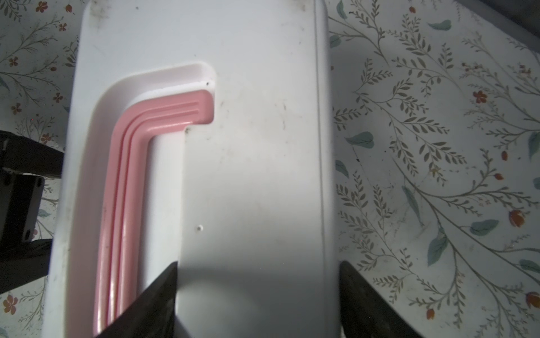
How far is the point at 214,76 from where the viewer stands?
96mm

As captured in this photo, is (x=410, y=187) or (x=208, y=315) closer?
(x=208, y=315)

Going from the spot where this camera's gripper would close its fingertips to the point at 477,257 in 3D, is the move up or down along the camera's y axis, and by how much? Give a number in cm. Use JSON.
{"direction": "down", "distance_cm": 3.9}

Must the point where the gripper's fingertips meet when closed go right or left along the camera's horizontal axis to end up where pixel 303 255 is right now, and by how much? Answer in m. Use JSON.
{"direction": "right", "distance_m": 0.020}

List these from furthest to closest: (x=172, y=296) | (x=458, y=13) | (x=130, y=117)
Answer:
(x=458, y=13), (x=130, y=117), (x=172, y=296)

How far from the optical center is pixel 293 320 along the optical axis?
7.8cm

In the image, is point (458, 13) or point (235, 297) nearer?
point (235, 297)

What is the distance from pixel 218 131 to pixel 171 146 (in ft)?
0.10

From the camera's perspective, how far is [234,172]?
0.09 metres

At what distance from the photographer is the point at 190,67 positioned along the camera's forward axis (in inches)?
3.85

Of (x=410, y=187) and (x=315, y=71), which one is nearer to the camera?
(x=315, y=71)

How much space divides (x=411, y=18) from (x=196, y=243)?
32.8 centimetres

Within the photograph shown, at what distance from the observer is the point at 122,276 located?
0.09 metres

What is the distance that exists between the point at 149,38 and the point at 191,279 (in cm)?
11.6

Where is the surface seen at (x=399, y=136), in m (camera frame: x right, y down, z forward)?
(0.158, -0.031, 0.214)

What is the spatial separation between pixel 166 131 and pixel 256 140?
0.166 ft

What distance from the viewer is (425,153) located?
21.0cm

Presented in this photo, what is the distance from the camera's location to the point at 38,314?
207mm

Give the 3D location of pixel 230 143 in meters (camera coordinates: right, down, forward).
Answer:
(-0.014, -0.009, 0.090)

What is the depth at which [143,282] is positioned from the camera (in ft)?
0.31

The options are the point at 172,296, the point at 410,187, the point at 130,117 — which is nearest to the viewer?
the point at 172,296

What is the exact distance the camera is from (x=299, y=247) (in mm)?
82

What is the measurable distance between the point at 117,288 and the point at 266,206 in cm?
8.1

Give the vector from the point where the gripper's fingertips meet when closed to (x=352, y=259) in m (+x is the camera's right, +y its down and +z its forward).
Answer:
(0.099, 0.043, 0.106)

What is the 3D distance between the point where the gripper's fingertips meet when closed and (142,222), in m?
0.07

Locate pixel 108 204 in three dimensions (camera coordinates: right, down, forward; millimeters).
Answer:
(-76, 18, 95)

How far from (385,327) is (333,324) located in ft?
0.07
